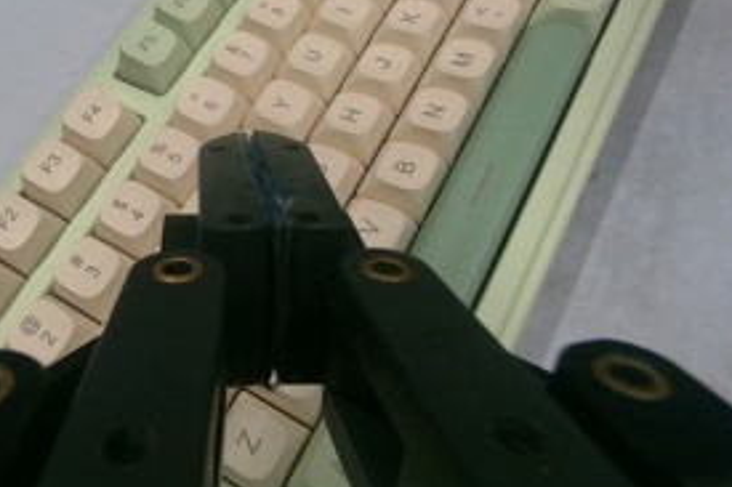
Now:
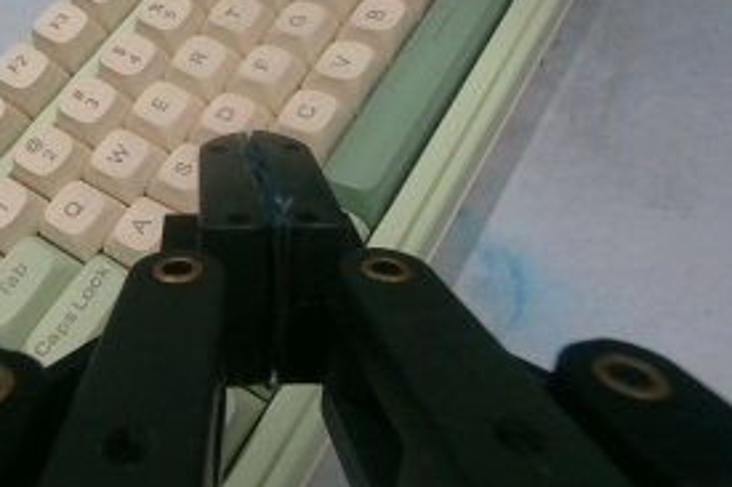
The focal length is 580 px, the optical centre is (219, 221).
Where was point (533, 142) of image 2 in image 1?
[575, 299]
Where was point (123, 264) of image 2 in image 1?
hidden
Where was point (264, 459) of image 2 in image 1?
out of view
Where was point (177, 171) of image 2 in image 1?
hidden
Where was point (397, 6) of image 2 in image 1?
[429, 158]
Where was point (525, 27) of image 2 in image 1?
[569, 180]
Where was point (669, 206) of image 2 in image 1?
[730, 388]
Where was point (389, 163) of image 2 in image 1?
hidden
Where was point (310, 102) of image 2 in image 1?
hidden
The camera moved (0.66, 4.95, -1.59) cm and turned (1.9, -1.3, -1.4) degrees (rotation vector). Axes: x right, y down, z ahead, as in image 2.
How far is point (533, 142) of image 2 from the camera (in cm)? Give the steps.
In image 1: (575, 299)
Lens distortion: small
Corrected for the turn = (575, 299) rotated by (-1.9, 1.3, 1.4) degrees = (593, 329)
Parallax in y = 329 − 142 = 187 px
Pixels from centre = 329 − 221 = 108 px
Depth = (focal length × move down − pixels from centre × move ahead) ÷ parallax = (580 × 4.95 − 108 × (-1.59)) ÷ 187 = (2871 − (-171.72)) ÷ 187 = 3042.72 ÷ 187 = 16.3 cm
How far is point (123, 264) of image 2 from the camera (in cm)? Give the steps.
In image 1: hidden, so can't triangulate
Estimated depth ≈ 14.0 cm
